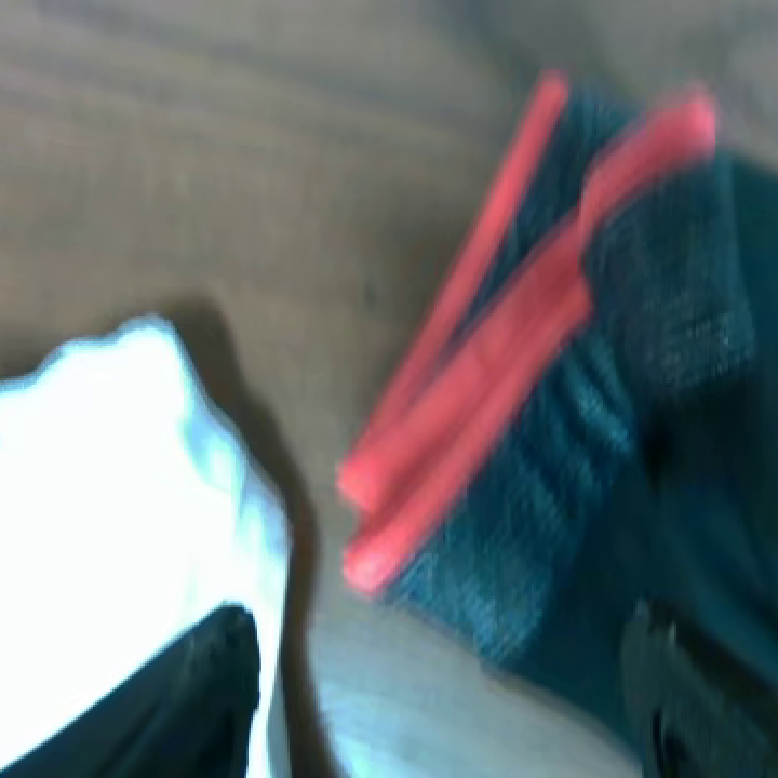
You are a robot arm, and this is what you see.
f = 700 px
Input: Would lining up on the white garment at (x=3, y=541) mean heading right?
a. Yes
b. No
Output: b
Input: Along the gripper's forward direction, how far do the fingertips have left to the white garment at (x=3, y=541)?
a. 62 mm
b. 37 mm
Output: a
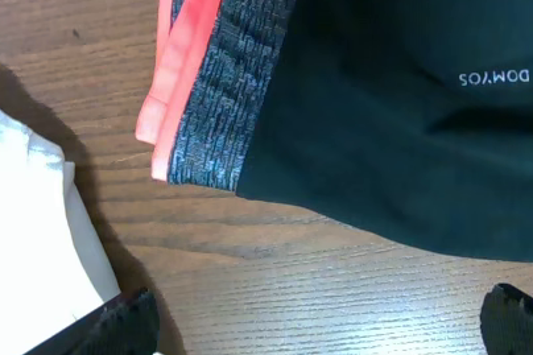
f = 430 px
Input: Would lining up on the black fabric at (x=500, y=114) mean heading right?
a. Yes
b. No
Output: a
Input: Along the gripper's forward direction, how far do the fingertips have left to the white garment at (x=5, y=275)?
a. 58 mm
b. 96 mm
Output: b
